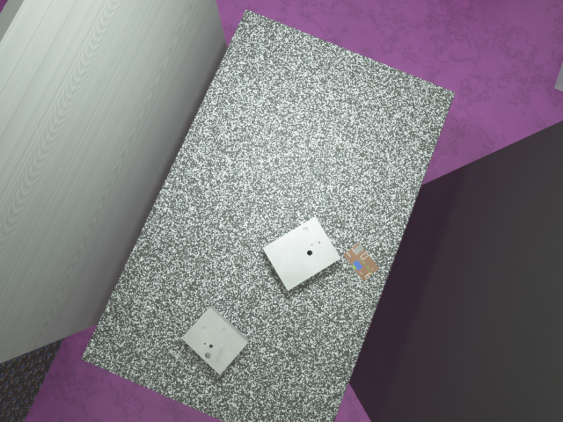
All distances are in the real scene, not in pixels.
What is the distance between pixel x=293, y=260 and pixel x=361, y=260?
18.5 cm
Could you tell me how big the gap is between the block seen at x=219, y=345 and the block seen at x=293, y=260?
15.8 cm
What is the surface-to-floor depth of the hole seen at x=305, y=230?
0.8 cm
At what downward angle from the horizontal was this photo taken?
83 deg
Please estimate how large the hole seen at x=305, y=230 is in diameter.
1.6 cm
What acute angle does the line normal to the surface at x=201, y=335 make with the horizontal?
90 deg
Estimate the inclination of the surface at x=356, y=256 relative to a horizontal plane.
0 deg
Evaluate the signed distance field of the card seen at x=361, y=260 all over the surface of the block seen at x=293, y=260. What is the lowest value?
1.6 cm
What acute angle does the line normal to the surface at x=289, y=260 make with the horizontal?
90 deg
